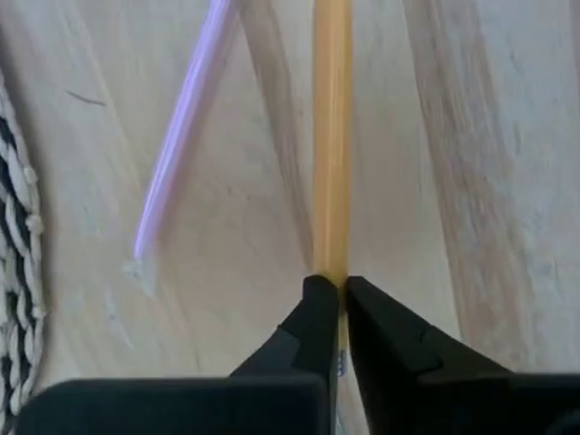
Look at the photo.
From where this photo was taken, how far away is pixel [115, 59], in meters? approximately 0.123 m
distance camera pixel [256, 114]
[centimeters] approximately 12.3 cm
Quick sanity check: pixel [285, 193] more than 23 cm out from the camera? no
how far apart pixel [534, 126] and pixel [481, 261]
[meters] approximately 0.046 m
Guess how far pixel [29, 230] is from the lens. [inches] approximately 5.2 in
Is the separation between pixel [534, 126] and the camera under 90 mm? no
